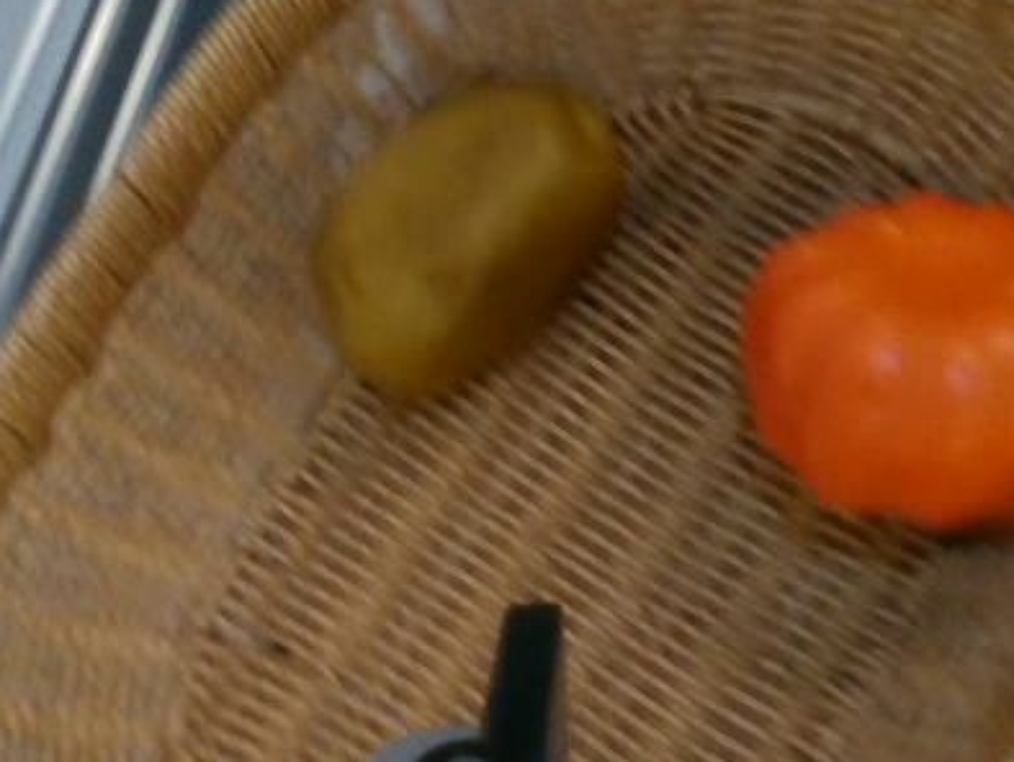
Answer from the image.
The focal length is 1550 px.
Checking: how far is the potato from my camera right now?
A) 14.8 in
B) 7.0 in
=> A
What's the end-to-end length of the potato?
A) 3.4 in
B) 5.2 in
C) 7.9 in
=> A
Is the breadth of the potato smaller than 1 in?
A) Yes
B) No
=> B
